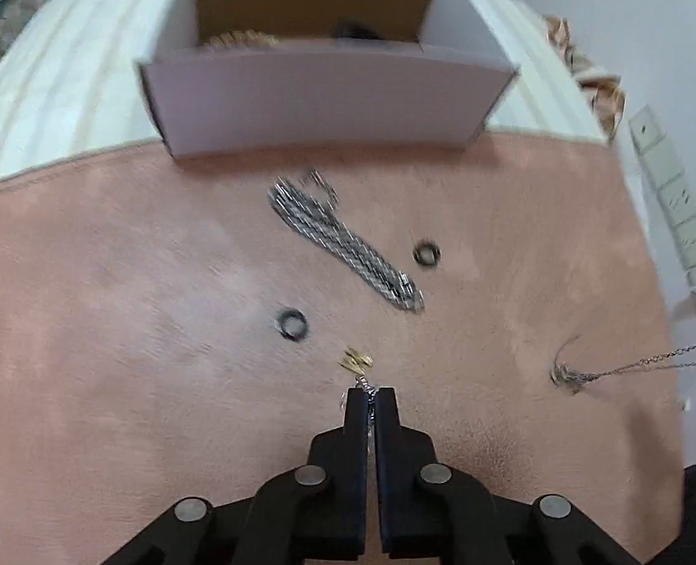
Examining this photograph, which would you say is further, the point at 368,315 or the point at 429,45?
the point at 429,45

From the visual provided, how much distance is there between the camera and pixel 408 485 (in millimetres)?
76

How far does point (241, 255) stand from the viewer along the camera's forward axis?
6.99 inches

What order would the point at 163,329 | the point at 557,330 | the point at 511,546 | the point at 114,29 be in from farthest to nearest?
the point at 114,29, the point at 557,330, the point at 163,329, the point at 511,546

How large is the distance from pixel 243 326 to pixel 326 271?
0.152 ft

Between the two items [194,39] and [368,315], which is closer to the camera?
[368,315]

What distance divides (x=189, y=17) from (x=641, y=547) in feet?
1.491

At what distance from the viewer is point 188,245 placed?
17.5 centimetres

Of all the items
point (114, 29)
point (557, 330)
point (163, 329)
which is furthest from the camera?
point (114, 29)

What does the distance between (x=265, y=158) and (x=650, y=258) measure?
0.927 feet

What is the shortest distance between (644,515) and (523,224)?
8.46 inches

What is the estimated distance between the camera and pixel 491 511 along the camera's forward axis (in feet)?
0.205

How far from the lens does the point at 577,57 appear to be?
684 mm

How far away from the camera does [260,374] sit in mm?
161

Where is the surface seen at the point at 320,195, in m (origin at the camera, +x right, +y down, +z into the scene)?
(-0.014, -0.045, 0.195)

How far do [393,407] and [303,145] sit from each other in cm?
15.2

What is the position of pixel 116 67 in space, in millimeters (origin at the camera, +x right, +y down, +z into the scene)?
(-170, -157, 209)

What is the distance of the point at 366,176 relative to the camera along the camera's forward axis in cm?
20.3

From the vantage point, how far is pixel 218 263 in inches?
6.86

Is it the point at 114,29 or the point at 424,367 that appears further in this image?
the point at 114,29

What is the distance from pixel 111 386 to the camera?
0.480ft

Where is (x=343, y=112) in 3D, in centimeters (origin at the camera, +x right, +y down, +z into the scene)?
(-0.3, -8.7, 18.2)

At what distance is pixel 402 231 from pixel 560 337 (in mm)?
107
